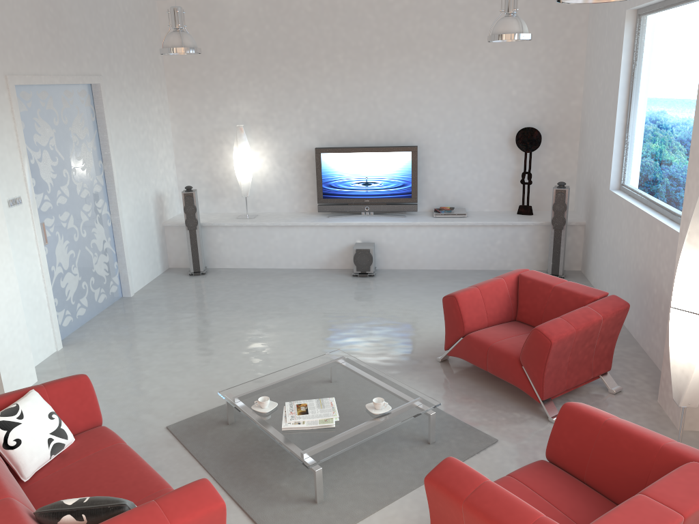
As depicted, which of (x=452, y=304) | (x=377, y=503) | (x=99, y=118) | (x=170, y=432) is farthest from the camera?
(x=99, y=118)

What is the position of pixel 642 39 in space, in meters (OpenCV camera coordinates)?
(2.86, -2.18, 5.93)

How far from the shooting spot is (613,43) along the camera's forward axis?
6.42 meters

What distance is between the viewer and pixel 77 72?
618 cm

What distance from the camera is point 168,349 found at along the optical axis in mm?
5801

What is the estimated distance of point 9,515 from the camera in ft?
8.24

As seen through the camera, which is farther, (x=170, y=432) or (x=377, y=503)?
(x=170, y=432)

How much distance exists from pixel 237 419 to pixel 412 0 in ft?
18.6

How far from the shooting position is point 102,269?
686 cm

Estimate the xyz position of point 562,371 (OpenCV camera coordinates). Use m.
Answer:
(1.57, 0.81, 4.46)

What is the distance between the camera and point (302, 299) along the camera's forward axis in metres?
7.03

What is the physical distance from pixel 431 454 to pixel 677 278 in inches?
74.3

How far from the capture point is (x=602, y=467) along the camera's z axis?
3.06 m

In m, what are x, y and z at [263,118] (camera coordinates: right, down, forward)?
(-1.17, -1.96, 8.25)

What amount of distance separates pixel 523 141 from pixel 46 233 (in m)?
5.62

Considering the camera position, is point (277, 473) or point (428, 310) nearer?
point (277, 473)

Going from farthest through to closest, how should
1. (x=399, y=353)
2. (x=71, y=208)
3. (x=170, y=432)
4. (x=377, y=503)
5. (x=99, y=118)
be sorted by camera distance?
(x=99, y=118)
(x=71, y=208)
(x=399, y=353)
(x=170, y=432)
(x=377, y=503)

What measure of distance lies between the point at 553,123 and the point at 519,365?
14.4 ft

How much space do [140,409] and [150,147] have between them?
4.16 m

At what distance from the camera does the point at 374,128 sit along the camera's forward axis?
26.6 ft

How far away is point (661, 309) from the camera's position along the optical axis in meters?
5.08

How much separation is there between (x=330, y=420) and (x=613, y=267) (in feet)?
12.9

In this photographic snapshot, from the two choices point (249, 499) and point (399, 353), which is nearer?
point (249, 499)
